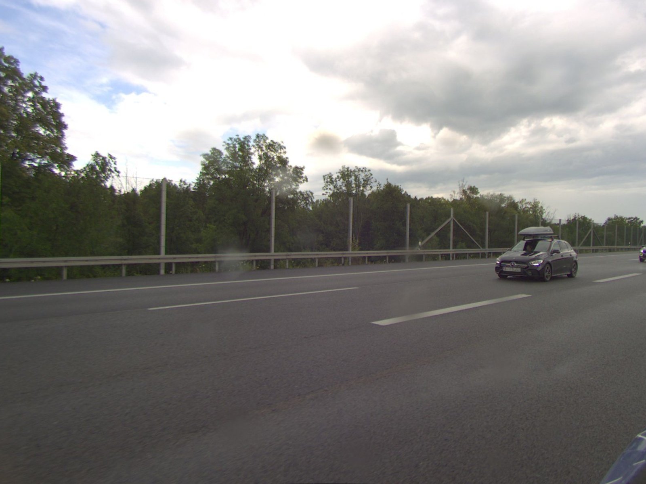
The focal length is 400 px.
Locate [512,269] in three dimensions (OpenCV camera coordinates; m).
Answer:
(7.09, 0.97, 14.87)

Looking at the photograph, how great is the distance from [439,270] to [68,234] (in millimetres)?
28821

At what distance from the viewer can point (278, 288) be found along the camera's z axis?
1164 centimetres

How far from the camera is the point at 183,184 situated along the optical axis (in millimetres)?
56777

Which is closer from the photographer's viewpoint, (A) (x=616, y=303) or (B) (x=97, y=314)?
(B) (x=97, y=314)

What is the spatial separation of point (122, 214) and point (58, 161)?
726 centimetres

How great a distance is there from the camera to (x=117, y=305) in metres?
8.60

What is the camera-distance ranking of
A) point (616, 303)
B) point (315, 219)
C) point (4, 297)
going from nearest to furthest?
point (616, 303) → point (4, 297) → point (315, 219)

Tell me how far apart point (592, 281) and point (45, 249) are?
32.6 m

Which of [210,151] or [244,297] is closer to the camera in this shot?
[244,297]

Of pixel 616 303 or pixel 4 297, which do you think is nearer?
pixel 616 303

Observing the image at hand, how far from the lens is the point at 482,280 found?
14.2m

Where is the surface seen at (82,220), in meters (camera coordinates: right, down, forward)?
(-19.49, -1.73, 32.69)

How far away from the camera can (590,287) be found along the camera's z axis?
12.3 meters

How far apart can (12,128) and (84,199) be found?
8.96 m

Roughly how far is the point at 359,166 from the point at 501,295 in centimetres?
7080

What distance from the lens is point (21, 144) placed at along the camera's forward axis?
3122cm

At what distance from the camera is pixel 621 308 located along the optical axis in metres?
8.54

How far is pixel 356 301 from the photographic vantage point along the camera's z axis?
9.30m

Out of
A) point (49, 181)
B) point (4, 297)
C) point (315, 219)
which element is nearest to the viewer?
point (4, 297)

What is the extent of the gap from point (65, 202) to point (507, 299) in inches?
1321

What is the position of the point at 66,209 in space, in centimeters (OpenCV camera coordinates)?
(-2215, -274, 3487)

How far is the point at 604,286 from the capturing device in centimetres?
1226
